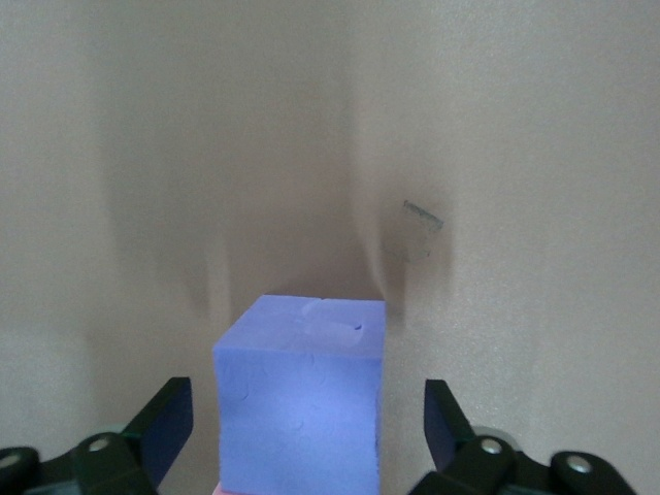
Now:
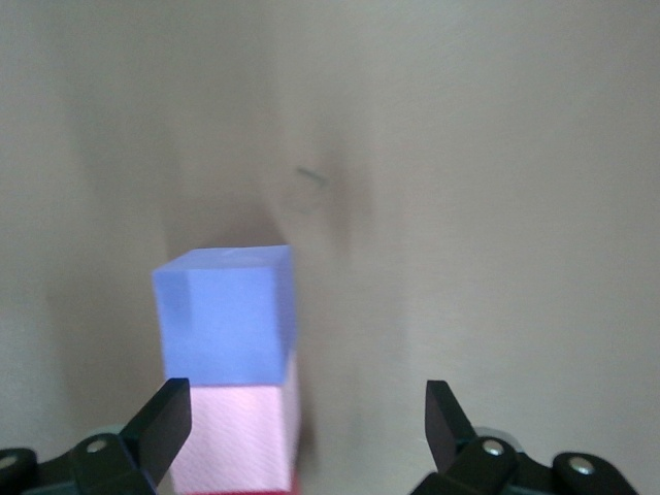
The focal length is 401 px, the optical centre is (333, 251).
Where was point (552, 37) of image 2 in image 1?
out of view
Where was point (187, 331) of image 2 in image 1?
[253, 428]
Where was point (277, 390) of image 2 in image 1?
out of view
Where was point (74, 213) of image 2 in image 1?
[123, 240]
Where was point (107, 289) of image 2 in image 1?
[157, 332]
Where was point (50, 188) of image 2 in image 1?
[96, 207]
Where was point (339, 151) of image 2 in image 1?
[467, 178]
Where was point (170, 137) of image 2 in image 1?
[242, 151]
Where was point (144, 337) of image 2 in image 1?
[197, 393]
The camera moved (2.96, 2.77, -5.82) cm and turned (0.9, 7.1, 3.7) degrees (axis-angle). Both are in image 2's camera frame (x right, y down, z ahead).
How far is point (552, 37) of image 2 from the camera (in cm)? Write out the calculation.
In image 1: out of view, so can't triangulate
Depth ≈ 22.0 cm
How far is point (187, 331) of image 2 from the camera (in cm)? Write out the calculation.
In image 1: (253, 428)
Lens distortion: small
Without the rotation = (253, 428) rotated by (-0.9, -7.1, -3.7) degrees = (211, 448)
Shift in y = 448 − 331 = 117 px
Pixels from centre = 448 − 251 = 197 px
Depth = (focal length × move down − pixels from centre × move ahead) ÷ shift = (401 × 2.77 − 197 × (-5.82)) ÷ 117 = (1110.77 − (-1146.54)) ÷ 117 = 2257.31 ÷ 117 = 19.3 cm
